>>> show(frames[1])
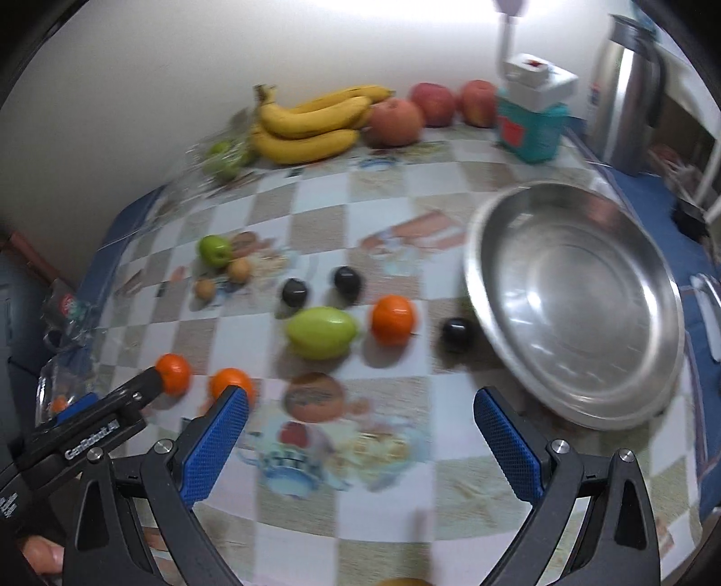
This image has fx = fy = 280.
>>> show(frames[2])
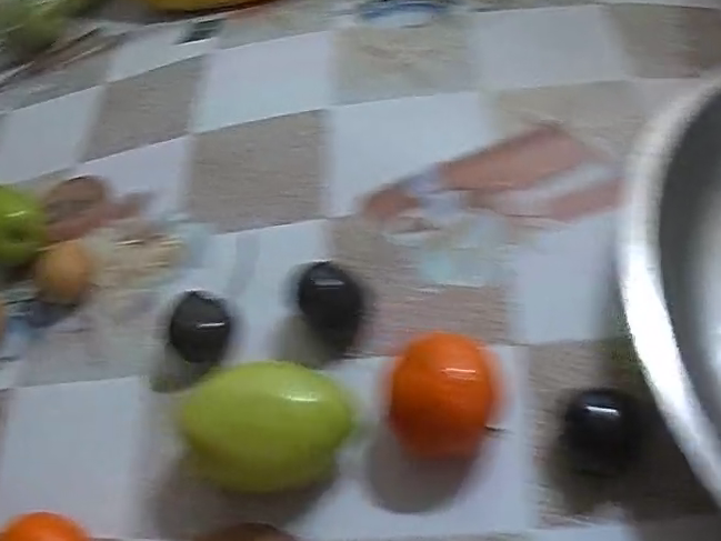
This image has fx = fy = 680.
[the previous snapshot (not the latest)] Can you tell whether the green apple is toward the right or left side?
Left.
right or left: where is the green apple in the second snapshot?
Left.
